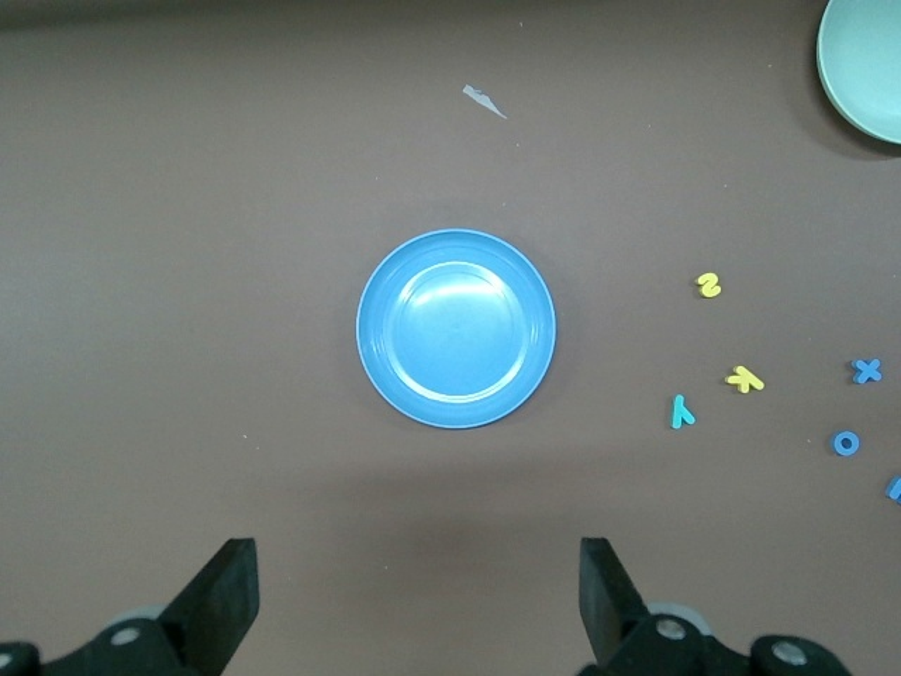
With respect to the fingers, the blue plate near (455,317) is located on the right.
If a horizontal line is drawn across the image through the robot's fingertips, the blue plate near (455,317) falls above it.
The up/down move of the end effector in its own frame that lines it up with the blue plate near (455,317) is 0.055m up.
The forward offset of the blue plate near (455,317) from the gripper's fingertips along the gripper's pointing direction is 0.399m.
